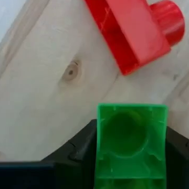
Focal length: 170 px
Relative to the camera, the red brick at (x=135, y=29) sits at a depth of 0.075 meters.
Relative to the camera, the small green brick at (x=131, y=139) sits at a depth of 0.079 meters.
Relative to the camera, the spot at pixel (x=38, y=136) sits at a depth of 0.109 meters.
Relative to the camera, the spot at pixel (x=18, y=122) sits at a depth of 0.109 meters.
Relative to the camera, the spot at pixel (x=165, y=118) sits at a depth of 0.074 meters.
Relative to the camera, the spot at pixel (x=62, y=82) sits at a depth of 0.109 meters.
